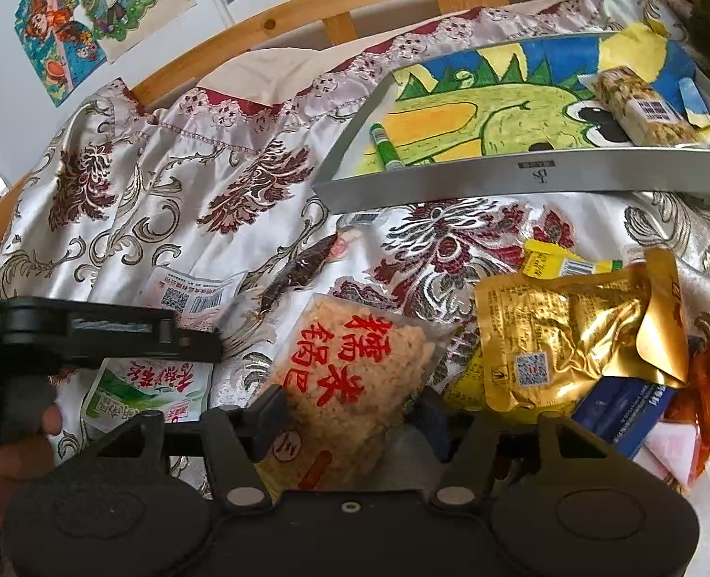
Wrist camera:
Tell which is farther away: the blue packet seen at (620, 408) or the rice cracker packet seen at (347, 365).
I'd go with the rice cracker packet.

Tell which is farther away: the tray seen at (529, 181) or the patterned cloth seen at (166, 169).
I'd go with the patterned cloth.

Tell which is farther away: the green tube seen at (386, 145) or the yellow packet seen at (558, 262).
I'd go with the green tube.

